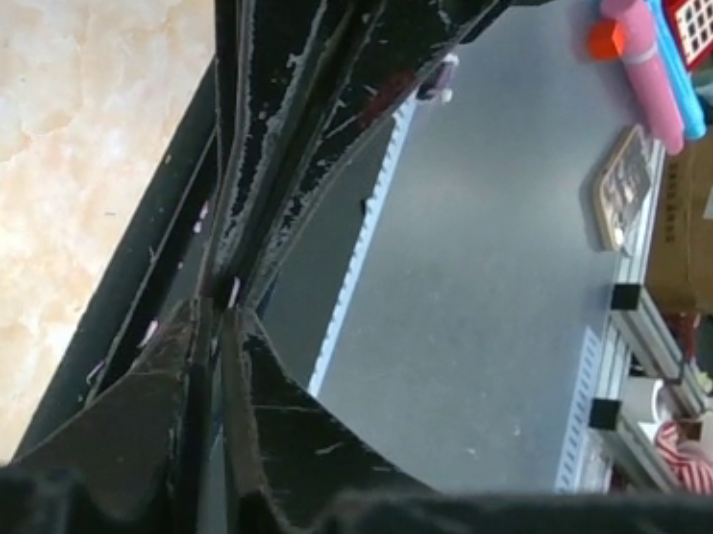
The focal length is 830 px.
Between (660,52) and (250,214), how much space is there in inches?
32.56

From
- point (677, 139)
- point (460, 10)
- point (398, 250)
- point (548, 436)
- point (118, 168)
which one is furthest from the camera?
point (677, 139)

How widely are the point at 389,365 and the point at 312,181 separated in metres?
0.396

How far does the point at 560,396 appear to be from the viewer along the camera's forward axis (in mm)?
768

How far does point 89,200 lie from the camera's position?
0.347m

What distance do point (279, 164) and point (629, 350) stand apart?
2.715ft

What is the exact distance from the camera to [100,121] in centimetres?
35.2

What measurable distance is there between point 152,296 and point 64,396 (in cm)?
6.6

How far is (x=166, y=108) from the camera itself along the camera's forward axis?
384 mm

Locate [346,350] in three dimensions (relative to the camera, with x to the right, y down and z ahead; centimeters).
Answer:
(-0.7, 4.9, 50.0)

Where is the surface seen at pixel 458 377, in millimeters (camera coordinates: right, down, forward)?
(69, 77, 612)

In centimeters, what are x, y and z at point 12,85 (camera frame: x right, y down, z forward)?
(-13.8, -7.3, 31.4)

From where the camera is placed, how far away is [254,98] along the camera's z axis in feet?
0.462

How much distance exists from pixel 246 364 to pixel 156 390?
1.6 cm

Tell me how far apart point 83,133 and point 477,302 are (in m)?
0.368

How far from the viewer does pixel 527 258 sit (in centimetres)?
71.0

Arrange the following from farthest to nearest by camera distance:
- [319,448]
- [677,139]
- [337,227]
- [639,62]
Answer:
[677,139]
[639,62]
[337,227]
[319,448]

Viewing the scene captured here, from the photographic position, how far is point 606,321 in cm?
86.2

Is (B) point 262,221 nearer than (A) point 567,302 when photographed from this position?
Yes

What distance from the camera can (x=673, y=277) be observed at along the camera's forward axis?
3.098 meters

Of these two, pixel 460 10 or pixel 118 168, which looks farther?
pixel 118 168

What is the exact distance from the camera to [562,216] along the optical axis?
77.3 centimetres

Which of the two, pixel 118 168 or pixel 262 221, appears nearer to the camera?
pixel 262 221
